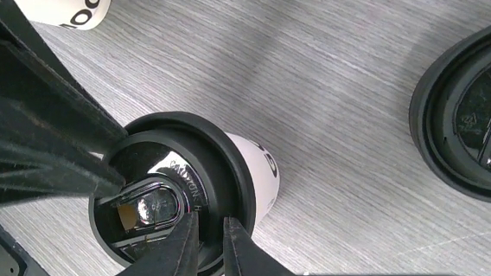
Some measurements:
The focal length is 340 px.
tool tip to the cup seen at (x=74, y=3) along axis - 0.199 m
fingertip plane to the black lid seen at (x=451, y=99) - 0.049 m
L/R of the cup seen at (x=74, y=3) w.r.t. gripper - left
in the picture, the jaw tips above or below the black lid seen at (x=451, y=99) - below
